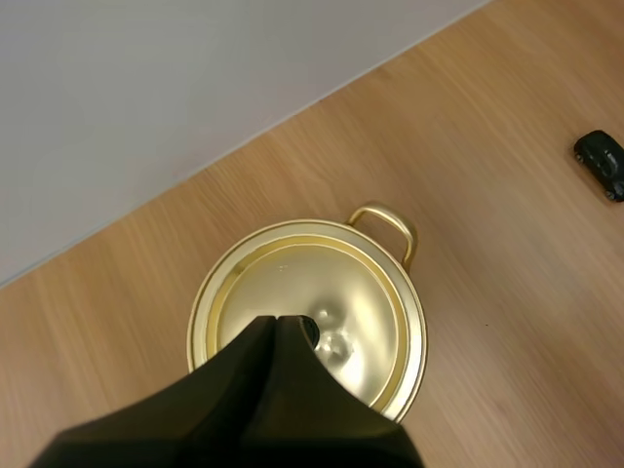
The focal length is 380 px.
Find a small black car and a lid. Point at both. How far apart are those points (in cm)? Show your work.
Small black car: pixel (604, 162), depth: about 32.7 cm
Lid: pixel (336, 293), depth: about 27.6 cm
Offset across the image: about 25.8 cm
Depth offset = 32.7 - 27.6 = 5.1 cm
Straight-line distance = sqrt(offset across the image^2 + depth offset^2) = sqrt(25.8^2 + 5.1^2) = 26.3 cm
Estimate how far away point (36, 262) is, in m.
0.36
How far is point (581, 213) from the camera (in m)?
0.34
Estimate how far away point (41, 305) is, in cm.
36.6
